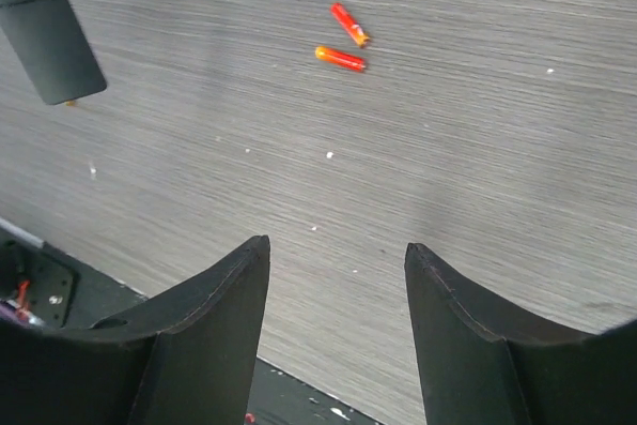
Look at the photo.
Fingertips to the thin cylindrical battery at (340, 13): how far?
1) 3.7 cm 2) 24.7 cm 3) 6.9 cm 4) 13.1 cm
2) 24.7 cm
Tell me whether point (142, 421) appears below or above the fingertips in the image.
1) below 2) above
1) below
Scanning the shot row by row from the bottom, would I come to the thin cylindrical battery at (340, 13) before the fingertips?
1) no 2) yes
1) no
